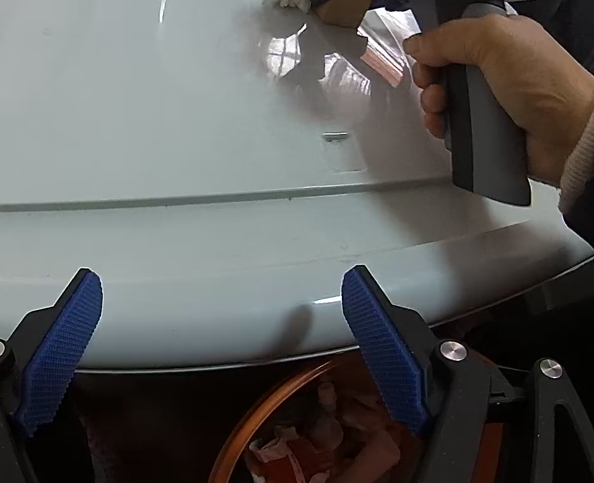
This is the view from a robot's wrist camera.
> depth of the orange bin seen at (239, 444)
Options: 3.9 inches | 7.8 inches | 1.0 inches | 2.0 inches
7.8 inches
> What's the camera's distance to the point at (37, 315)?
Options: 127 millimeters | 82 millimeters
82 millimeters
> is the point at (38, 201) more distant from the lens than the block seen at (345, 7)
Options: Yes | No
No
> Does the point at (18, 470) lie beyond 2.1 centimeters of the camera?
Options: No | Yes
Yes
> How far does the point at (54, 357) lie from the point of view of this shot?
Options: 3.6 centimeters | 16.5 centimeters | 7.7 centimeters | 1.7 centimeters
7.7 centimeters
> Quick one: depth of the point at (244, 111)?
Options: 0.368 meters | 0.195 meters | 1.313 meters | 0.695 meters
0.195 meters
